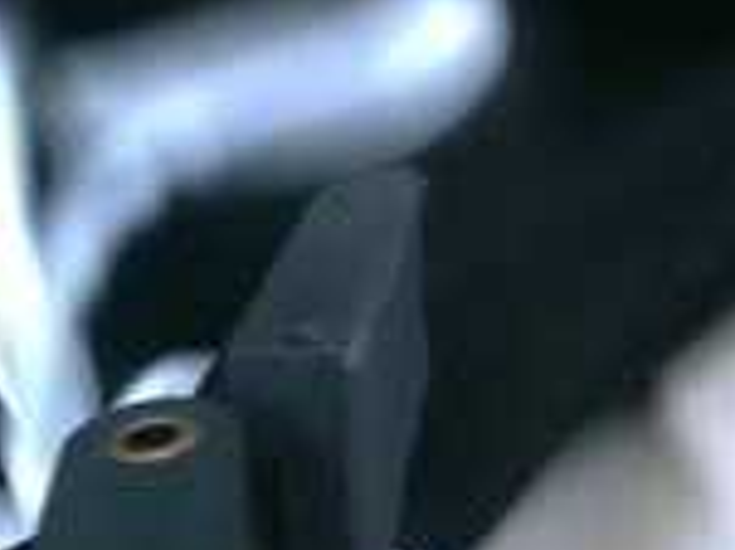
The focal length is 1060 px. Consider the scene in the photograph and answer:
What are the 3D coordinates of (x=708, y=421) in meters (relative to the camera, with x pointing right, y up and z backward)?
(0.046, -0.020, -0.140)

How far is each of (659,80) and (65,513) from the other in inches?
4.97

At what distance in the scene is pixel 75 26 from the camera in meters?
0.175

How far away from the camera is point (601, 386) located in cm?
13.1

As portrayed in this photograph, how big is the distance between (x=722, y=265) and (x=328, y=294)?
81mm

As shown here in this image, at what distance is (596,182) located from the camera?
0.514 feet

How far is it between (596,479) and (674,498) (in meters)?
0.011

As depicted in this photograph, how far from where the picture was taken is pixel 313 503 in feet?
0.244

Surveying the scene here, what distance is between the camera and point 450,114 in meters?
0.165

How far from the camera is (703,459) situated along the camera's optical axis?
0.137 metres

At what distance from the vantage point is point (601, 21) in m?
0.167

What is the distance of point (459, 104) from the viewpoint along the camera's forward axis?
0.165 meters

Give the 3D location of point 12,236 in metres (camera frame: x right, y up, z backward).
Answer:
(-0.048, 0.006, -0.154)

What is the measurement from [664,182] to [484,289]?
1.36 inches

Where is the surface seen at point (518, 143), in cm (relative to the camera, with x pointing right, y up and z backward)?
(2.4, 2.0, -16.2)

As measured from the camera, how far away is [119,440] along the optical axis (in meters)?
0.070
